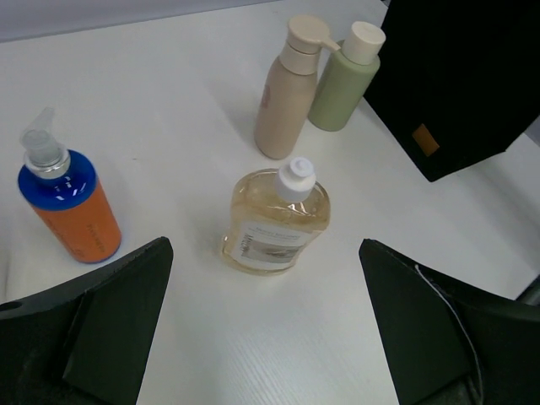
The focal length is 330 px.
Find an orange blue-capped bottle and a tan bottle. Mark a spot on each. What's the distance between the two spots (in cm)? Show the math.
Orange blue-capped bottle: at (59, 181), depth ≈ 24.7 cm
Tan bottle: at (291, 80), depth ≈ 37.8 cm
Offset in the image plane ≈ 22.3 cm
Depth offset = 37.8 - 24.7 = 13.1 cm
Straight-line distance = √(offset in the image plane² + depth offset²) = √(22.3² + 13.1²) = 25.9 cm
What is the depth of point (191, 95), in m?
0.510
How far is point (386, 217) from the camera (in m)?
0.478
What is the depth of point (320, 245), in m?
0.430
